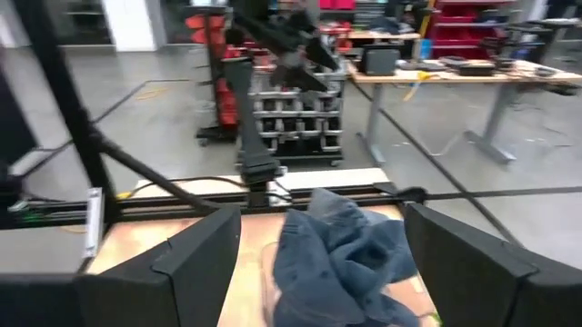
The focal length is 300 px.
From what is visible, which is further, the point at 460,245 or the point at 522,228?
the point at 522,228

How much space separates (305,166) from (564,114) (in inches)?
134.30

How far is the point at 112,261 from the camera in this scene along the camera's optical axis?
61.9 centimetres

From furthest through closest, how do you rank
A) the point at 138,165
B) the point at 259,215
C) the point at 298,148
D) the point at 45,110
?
the point at 45,110, the point at 298,148, the point at 259,215, the point at 138,165

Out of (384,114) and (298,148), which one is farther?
(384,114)

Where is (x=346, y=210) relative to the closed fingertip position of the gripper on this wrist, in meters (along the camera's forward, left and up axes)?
(0.393, -0.081, -0.059)

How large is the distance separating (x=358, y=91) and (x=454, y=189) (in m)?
2.302

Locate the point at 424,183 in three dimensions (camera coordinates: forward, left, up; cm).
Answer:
(232.2, -104.5, -15.1)

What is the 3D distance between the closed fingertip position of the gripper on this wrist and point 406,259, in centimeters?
33.0

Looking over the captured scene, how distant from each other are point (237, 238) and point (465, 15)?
528.7 cm

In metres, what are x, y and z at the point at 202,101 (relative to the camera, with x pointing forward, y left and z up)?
(2.802, 0.860, 0.608)

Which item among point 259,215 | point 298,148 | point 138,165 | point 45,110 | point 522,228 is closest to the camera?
point 138,165

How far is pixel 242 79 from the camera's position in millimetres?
716

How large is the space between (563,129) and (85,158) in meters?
4.274

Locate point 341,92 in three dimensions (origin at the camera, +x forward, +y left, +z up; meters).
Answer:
(2.287, -0.382, 0.567)

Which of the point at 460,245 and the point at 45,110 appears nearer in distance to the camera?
the point at 460,245

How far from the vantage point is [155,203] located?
2.502 feet

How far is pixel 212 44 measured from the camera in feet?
7.872

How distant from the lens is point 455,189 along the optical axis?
89.49 inches

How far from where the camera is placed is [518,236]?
1.847 meters

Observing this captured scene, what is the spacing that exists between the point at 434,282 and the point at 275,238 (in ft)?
2.030

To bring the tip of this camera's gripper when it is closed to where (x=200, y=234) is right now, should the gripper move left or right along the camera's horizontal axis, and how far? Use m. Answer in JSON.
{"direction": "left", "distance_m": 0.035}

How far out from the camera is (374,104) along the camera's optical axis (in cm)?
260.5

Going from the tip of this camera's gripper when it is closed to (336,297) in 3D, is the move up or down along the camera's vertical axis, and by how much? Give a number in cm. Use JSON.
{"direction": "down", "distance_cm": 15.1}

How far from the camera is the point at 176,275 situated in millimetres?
61

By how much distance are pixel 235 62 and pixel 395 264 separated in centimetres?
58.0

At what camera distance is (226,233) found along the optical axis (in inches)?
3.50
